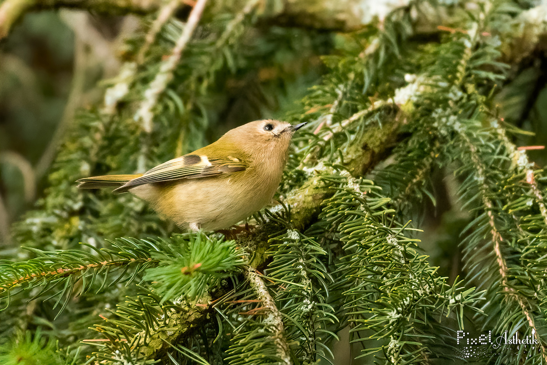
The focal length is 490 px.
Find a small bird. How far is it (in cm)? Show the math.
Position in the image: (214, 178)
Opposite edges: (79, 186), (304, 124)
Size in pixels = √((304 - 79)² + (186 - 124)²) = 233 px
Actual size ≈ 8.6 cm
Distance from the camera = focal length · actual size / size in pixels = 490 · 8.6 / 233 = 18.1 cm
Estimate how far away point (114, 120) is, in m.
0.209
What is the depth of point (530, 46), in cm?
21.3
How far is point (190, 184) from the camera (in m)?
0.182
